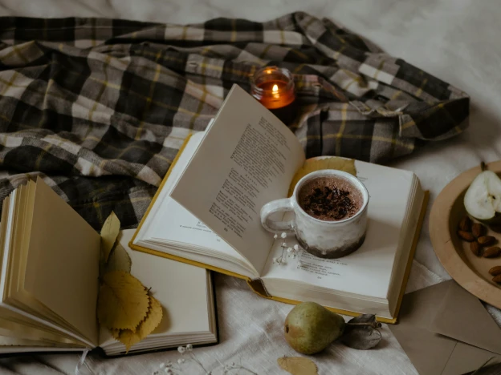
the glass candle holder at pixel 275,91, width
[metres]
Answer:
about 0.050m
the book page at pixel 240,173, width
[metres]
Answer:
about 0.110m
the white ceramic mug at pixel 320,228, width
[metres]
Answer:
about 0.109m
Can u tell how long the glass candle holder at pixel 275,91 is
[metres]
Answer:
about 0.077m
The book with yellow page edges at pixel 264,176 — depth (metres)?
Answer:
about 0.934m
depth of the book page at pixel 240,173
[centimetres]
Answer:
about 91.3cm
